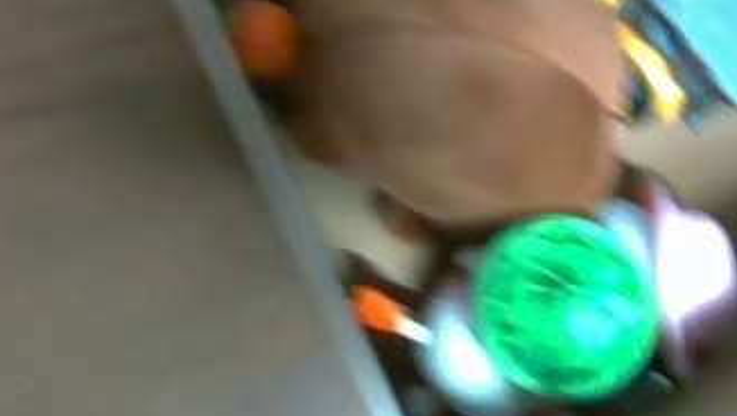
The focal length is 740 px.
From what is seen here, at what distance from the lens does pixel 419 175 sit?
21.1cm

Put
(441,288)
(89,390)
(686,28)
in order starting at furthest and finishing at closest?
(89,390)
(441,288)
(686,28)

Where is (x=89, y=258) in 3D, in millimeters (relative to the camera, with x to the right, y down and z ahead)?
(-100, 19, 272)

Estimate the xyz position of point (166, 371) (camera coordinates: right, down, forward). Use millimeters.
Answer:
(-72, 59, 267)

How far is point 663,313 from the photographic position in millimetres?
215

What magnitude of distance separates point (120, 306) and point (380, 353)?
9.6 cm

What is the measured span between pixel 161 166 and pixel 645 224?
0.17 metres

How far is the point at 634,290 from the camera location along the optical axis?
19.9cm

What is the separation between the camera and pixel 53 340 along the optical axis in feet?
0.88

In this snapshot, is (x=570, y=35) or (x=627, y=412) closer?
(x=570, y=35)

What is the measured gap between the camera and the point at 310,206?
0.906ft

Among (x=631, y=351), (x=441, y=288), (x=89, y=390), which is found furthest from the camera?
(x=89, y=390)

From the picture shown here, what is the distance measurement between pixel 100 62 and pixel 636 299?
0.682 feet

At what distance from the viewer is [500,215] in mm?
215

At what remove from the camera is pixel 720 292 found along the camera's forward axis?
223 millimetres

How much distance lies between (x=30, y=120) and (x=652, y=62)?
8.66 inches

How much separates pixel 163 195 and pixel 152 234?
0.048ft

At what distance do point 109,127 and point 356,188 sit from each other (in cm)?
9.3

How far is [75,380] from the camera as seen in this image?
265mm

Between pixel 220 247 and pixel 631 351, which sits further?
pixel 220 247

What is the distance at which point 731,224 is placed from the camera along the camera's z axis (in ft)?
0.90

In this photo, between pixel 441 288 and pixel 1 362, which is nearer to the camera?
pixel 441 288

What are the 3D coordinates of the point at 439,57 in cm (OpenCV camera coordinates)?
(1.9, -3.9, 19.6)
